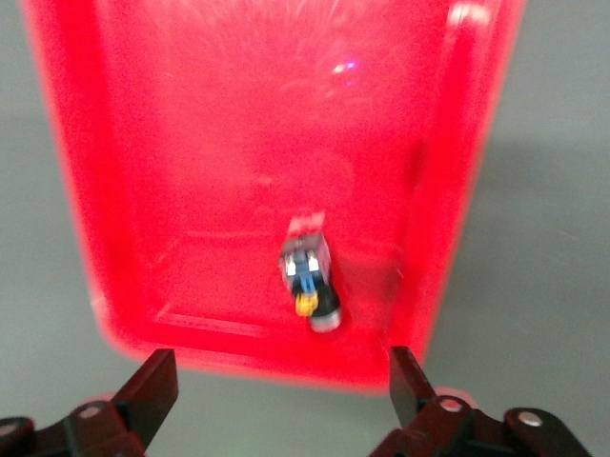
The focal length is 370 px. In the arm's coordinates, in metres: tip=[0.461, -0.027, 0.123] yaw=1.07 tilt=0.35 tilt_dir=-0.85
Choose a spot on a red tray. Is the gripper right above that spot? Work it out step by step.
Red tray: pixel (238, 257)
Where the gripper would land: (310, 261)
Offset right in the picture: about -0.059 m
Offset up in the picture: about -0.011 m
Picture right, in the arm's axes = (cos(yaw), sin(yaw)) = (cos(1.07), sin(1.07)) = (0.480, 0.877)
Picture up, in the arm's axes = (-sin(yaw), cos(yaw)) = (-0.877, 0.480)
Move = offset right * picture right + offset up * picture up = -0.059 * (0.480, 0.877) + (-0.011) * (-0.877, 0.480) = (-0.019, -0.057) m
Target = tip + move = (0.461, -0.027) + (-0.019, -0.057) = (0.442, -0.084) m
Distance to move = sqrt((-0.019)^2 + (-0.057)^2) = 0.060 m
Lined up (within 0.02 m)? 0.060 >= 0.02, so no
